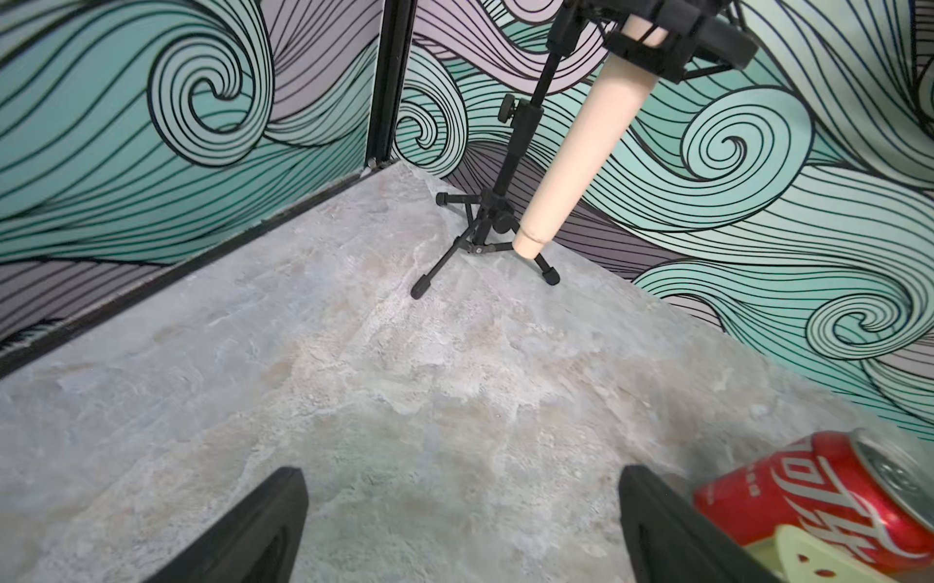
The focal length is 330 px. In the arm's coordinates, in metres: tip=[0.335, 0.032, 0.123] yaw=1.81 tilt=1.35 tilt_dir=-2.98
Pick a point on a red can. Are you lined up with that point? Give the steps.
Red can: at (841, 484)
Spot straight below the gripper: (390, 578)
Error right in the image ≈ 0.218 m
Error up in the image ≈ 0.032 m
Image right, in the arm's axes = (cos(yaw), sin(yaw)) = (cos(1.81), sin(1.81)) = (-0.237, 0.972)
Image up, in the arm's axes = (-sin(yaw), cos(yaw)) = (-0.972, -0.237)
Move = error right · image right + error up · image up = 0.218 · (-0.237, 0.972) + 0.032 · (-0.972, -0.237) = (-0.083, 0.204) m
Goal = tip + move = (0.335, 0.032) + (-0.083, 0.204) = (0.252, 0.236) m
Distance to move = √((-0.083)² + 0.204²) = 0.220 m
Lined up (within 0.02 m)? 0.220 ≥ 0.02, so no
